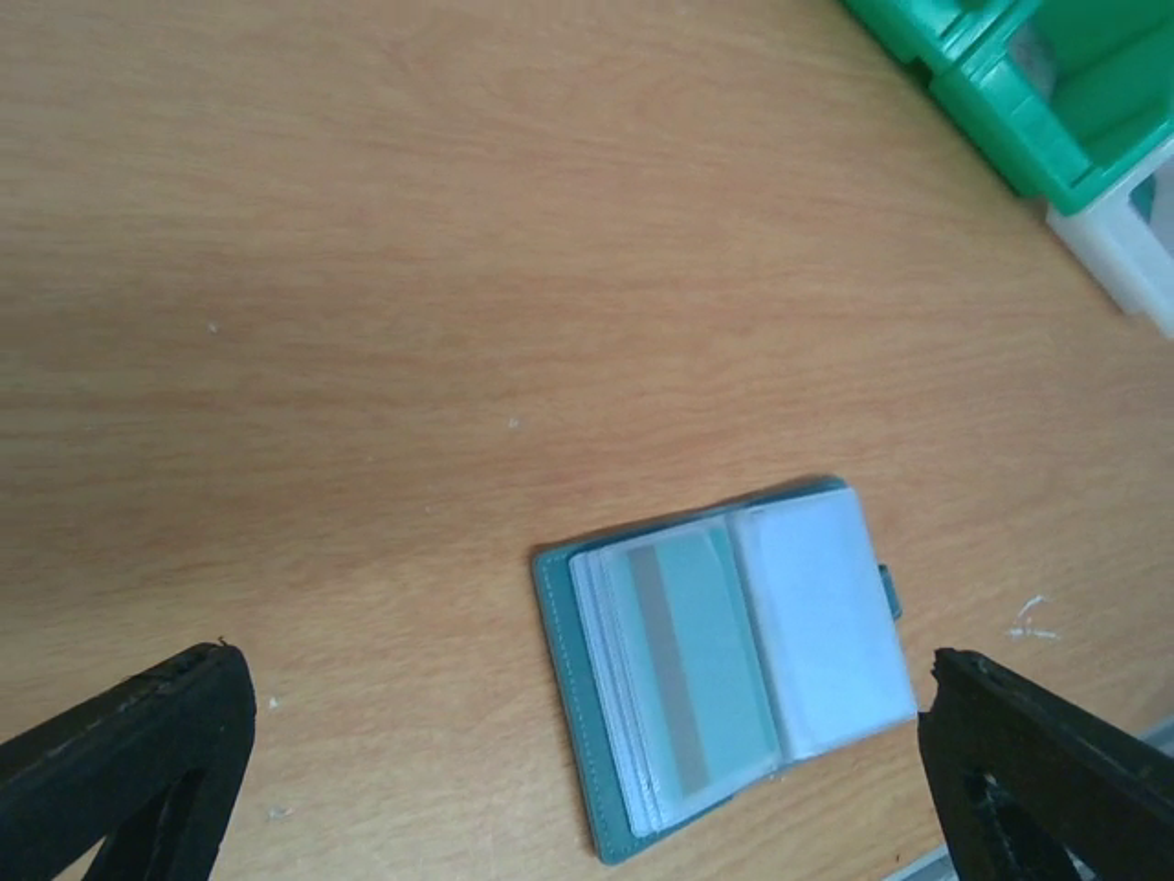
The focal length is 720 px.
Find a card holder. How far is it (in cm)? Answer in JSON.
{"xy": [723, 637], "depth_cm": 26.5}
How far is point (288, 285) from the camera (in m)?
0.228
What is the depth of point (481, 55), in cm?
28.1
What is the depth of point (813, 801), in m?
0.283
